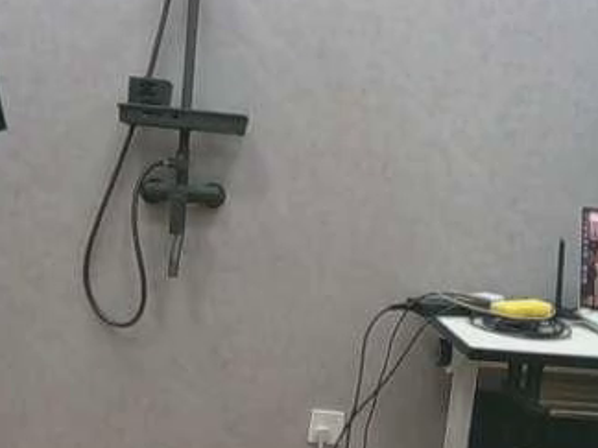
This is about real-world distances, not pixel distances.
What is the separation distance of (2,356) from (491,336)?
112.9 cm

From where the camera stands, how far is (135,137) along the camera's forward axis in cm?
168.1

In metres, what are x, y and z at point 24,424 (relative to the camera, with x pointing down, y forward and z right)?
(0.486, 1.720, -0.663)

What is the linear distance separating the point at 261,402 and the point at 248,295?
0.268 meters

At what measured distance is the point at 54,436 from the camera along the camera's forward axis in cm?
172.6

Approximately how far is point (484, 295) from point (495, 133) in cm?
38.3

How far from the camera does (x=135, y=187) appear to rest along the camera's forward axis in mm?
1686

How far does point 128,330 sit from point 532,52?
1.150 meters

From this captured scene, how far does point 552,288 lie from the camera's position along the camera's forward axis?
1.764 m

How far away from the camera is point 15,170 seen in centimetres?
168.0

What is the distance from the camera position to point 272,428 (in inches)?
69.06

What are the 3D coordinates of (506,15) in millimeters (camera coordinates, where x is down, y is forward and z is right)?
(-475, 1719, 477)

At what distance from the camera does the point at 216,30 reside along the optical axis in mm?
1686

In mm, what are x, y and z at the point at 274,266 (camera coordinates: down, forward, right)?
(103, 1729, -59)

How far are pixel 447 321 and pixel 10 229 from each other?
3.313ft

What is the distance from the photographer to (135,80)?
5.149 ft

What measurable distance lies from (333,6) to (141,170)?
0.571 meters

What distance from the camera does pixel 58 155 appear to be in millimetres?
1684
